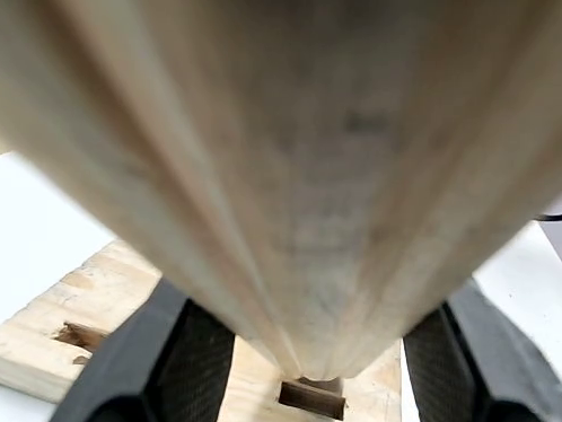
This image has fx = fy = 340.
<question>Is point (395, 322) at less than 0.03 m from the camera?
Options: No | Yes</question>
<answer>No</answer>
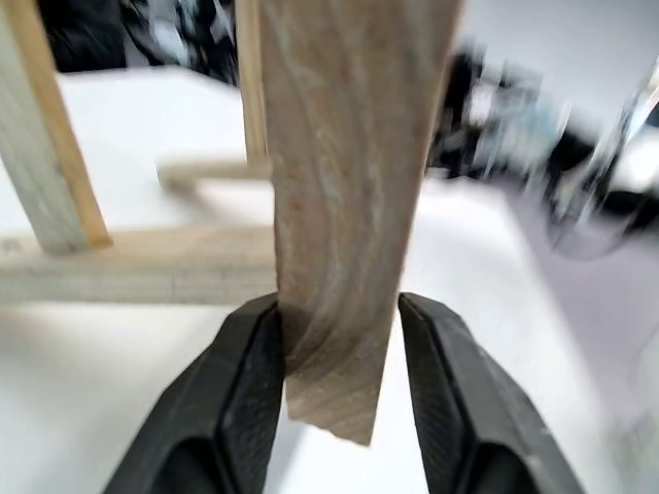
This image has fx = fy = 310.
<question>Is point (57, 283) at less than 0.2 m from the camera?
Options: No | Yes</question>
<answer>Yes</answer>
